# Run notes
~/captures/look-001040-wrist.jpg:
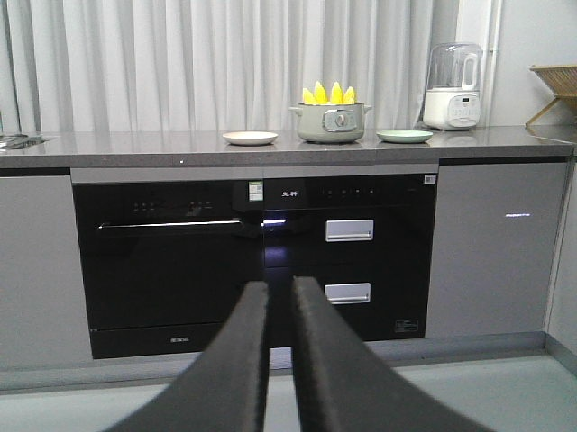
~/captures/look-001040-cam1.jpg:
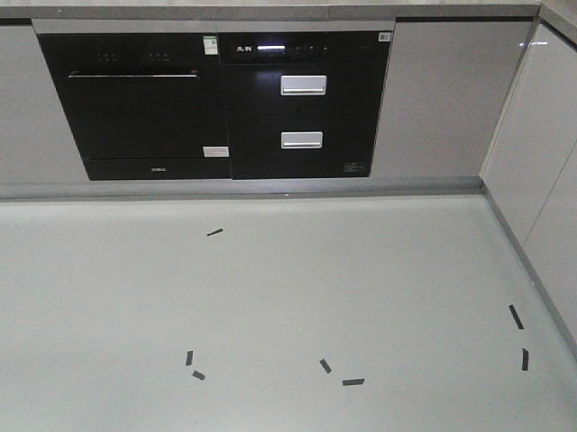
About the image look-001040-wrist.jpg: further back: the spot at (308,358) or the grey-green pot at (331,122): the grey-green pot at (331,122)
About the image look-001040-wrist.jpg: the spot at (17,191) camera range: 115 centimetres
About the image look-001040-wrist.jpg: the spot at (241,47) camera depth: 201 centimetres
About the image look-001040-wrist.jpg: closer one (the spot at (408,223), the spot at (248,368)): the spot at (248,368)
